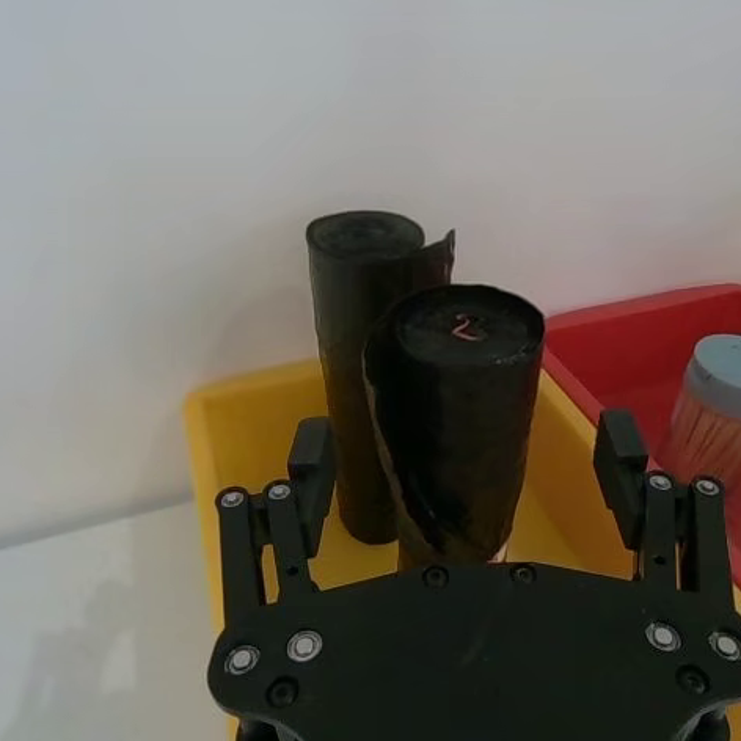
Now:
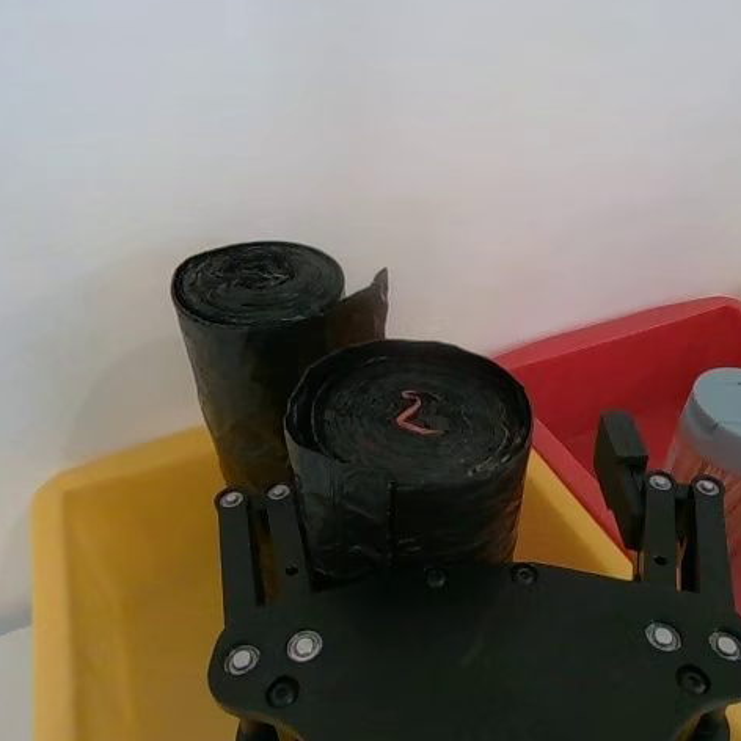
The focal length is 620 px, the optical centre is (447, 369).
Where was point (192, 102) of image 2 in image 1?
[319, 111]
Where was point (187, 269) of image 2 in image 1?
[318, 223]
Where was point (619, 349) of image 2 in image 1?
[640, 321]
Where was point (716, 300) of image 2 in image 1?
[728, 286]
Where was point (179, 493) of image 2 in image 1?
[283, 410]
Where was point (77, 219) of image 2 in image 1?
[233, 192]
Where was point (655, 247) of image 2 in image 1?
[674, 236]
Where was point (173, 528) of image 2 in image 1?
[276, 438]
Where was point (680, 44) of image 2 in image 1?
[694, 68]
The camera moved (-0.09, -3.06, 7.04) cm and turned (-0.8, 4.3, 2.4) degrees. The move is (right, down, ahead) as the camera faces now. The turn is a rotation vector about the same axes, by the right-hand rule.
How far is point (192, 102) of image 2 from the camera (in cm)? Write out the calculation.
Same point in image 1: (319, 111)
Lens distortion: small
With the camera's turn undone = (319, 111) rotated by (0.8, -4.3, -2.4) degrees = (257, 102)
Parallax in x = 257 - 192 = 65 px
Pixels from centre = 257 - 447 = -190 px
Depth = (focal length · move right - pixels from centre · move ahead) / parallax = (620 · (-0.09) - (-190) · 7.04) / 65 = (-55.8 - (-1337.6)) / 65 = 1281.8 / 65 = 19.7 cm
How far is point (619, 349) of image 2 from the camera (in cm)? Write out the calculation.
Same point in image 1: (640, 321)
Lens distortion: small
With the camera's turn undone = (640, 321) rotated by (0.8, -4.3, -2.4) degrees = (588, 306)
Parallax in y = 306 - 349 = -43 px
Pixels from centre = 306 - 369 = -63 px
Depth = (focal length · move down - pixels from centre · move ahead) / parallax = (620 · (-3.06) - (-63) · 7.04) / (-43) = (-1897.2 - (-443.52)) / (-43) = -1453.68 / (-43) = 33.8 cm
